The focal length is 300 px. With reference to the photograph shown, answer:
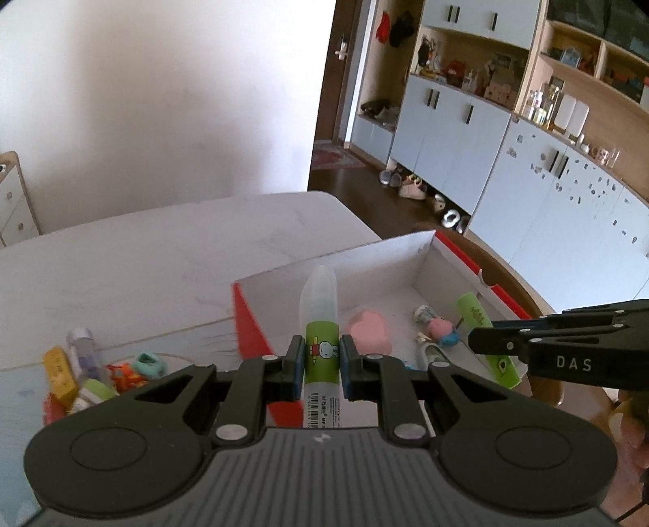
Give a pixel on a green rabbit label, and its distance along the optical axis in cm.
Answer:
(321,324), 15.0 cm

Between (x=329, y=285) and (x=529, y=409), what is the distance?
0.126 m

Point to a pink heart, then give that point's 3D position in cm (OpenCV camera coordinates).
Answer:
[369,328], at (5.4, 6.8, 33.9)

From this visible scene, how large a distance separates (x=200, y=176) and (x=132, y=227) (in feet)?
2.366

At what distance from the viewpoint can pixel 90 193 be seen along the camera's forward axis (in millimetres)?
864

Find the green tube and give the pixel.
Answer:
(475,312)

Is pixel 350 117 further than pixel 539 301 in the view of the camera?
Yes

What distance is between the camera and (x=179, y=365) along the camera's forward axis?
292mm

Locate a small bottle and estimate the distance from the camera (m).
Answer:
[81,345], 0.240 m

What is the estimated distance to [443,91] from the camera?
1727 mm

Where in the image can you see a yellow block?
(61, 371)

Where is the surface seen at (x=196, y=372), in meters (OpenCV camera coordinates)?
(-0.040, 0.033, 0.086)

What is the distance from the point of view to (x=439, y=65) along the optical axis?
1.882m

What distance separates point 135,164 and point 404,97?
6.561 ft

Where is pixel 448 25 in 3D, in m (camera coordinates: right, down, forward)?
(0.872, -1.694, 1.448)

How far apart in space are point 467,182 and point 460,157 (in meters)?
0.177

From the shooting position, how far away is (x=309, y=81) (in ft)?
3.346

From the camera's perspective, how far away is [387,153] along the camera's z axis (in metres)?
2.433

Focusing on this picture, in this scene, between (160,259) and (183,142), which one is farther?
(183,142)

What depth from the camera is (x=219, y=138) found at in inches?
40.00

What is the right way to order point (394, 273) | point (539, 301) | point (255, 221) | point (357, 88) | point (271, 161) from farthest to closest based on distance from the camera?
point (357, 88)
point (539, 301)
point (271, 161)
point (255, 221)
point (394, 273)

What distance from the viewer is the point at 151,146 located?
900 mm

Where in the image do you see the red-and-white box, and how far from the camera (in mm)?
[345, 256], 313 mm
